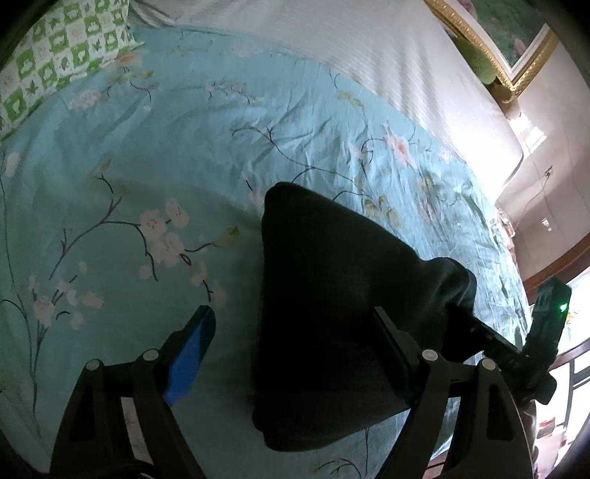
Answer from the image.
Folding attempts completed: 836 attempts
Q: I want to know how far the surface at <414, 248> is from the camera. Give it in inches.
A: Estimated at 11.5 in.
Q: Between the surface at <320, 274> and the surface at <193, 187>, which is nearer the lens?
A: the surface at <320, 274>
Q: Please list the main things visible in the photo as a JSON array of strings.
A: ["floral bedspread", "black cloth item", "gripper jaws", "green and white patterned fabric", "white fabric", "gold-framed picture"]
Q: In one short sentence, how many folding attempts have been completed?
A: A total of 836 folding attempts have been completed.
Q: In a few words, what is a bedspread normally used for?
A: Covering a bed
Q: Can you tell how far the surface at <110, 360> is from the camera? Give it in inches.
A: Approximately 4.0 in.
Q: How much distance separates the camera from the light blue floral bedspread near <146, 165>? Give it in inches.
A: 7.0 in, roughly.
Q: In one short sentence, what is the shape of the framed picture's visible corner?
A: The visible corner of the frame is angular.
